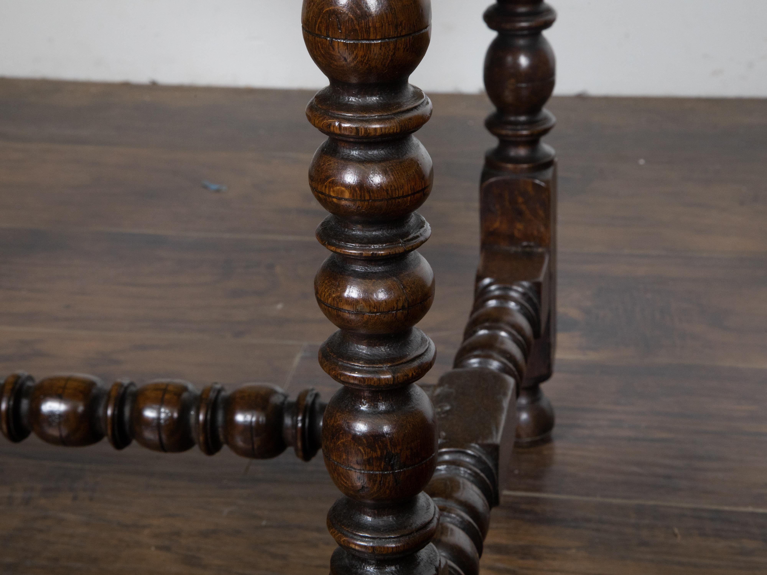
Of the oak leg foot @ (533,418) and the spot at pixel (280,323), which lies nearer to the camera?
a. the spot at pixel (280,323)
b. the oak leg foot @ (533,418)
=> b
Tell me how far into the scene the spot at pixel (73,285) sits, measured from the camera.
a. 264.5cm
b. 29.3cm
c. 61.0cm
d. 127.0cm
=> d
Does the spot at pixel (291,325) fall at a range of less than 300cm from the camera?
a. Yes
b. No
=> a
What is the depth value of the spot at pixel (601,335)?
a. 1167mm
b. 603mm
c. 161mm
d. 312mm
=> a
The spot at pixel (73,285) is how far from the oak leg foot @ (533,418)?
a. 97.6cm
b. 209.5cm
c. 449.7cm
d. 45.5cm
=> d
